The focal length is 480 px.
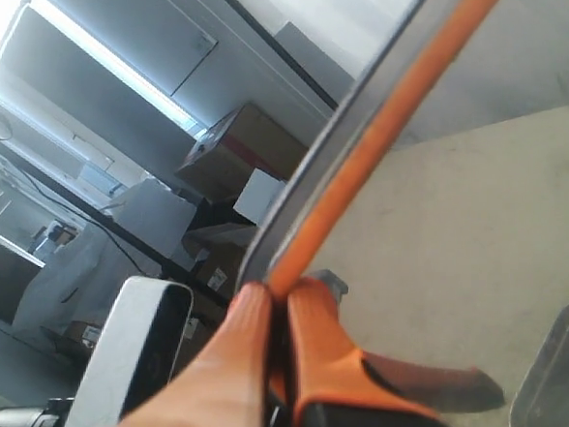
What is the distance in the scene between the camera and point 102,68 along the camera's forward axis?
2510 mm

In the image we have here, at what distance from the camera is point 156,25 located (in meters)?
1.977

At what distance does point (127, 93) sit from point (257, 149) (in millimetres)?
953

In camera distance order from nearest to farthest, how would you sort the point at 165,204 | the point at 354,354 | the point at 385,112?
the point at 354,354
the point at 385,112
the point at 165,204

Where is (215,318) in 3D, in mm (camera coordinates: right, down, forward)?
(-266, 402, 1861)

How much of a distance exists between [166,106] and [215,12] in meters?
0.958

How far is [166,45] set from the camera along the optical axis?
6.773ft

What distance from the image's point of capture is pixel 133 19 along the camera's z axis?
2.028 meters

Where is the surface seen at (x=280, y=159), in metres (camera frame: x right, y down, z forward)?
(-0.020, -0.246, 2.150)

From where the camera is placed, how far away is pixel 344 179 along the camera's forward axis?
0.108 m

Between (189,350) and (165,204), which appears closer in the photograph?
(189,350)

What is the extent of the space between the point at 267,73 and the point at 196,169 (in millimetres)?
710

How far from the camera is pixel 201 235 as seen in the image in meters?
2.241

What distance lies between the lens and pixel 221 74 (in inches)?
81.27

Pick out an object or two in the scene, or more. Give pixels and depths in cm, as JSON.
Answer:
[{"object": "lid", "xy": [392, 103], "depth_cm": 10.6}]

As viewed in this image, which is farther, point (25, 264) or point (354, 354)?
point (25, 264)

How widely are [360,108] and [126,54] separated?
2.461m

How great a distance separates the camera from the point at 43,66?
2.690 metres
